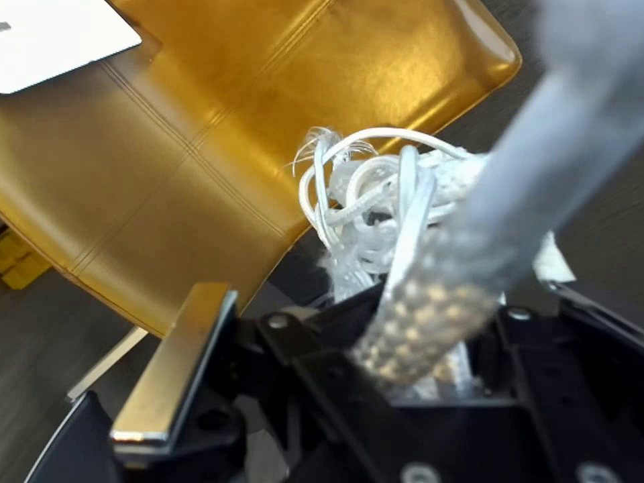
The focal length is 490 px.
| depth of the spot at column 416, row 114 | 26.3 in. |
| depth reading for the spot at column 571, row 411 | 3.4 in. |
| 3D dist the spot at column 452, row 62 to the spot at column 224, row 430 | 24.9 in. |
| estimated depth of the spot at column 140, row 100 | 25.2 in. |
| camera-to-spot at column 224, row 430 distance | 3.7 in. |
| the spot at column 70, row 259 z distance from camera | 19.9 in. |
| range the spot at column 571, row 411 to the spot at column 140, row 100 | 25.9 in. |
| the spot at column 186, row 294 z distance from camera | 23.2 in. |
